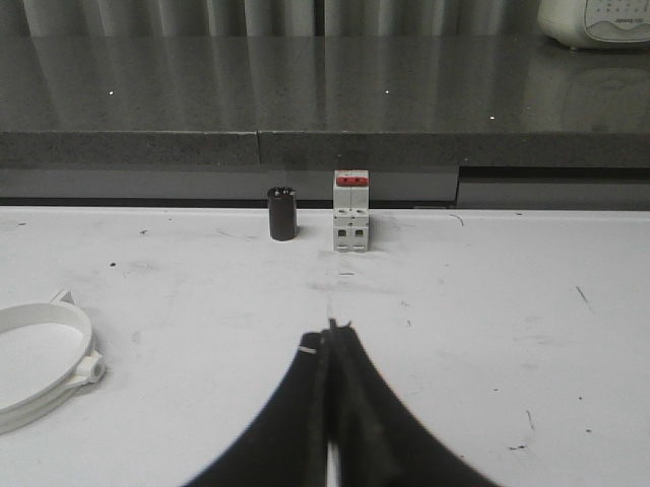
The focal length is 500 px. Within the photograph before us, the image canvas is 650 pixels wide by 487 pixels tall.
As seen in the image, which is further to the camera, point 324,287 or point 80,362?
point 324,287

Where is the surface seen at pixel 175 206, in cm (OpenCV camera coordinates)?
(-18.1, -3.1, 62.0)

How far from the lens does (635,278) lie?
1.526 feet

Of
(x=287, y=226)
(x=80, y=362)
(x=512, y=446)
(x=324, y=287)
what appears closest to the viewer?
(x=512, y=446)

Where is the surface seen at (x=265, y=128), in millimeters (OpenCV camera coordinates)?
(-64, -118, 570)

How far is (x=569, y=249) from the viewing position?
1.670 ft

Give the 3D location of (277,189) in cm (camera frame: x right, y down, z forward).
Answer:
(-4.7, -4.5, 52.8)

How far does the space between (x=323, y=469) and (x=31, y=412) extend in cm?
34.8

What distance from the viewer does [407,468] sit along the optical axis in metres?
0.063

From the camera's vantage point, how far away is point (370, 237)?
0.535 metres

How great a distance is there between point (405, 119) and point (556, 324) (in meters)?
0.285

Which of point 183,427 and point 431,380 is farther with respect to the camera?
point 431,380

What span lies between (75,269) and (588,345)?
46.7 cm

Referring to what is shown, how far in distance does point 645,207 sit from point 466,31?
2.347ft

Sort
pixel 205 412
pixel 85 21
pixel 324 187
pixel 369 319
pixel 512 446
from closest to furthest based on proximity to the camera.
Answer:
pixel 512 446 < pixel 205 412 < pixel 369 319 < pixel 324 187 < pixel 85 21

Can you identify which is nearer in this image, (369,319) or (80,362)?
(80,362)

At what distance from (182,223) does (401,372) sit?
32.0 cm

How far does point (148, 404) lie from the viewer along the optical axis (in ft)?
1.150

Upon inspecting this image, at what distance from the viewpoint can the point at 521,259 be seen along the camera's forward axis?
49.5 centimetres

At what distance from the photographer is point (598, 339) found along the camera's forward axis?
39.5 cm

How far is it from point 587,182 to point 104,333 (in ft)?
1.725

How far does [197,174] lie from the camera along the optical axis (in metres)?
0.595

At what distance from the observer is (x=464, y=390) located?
0.354 meters
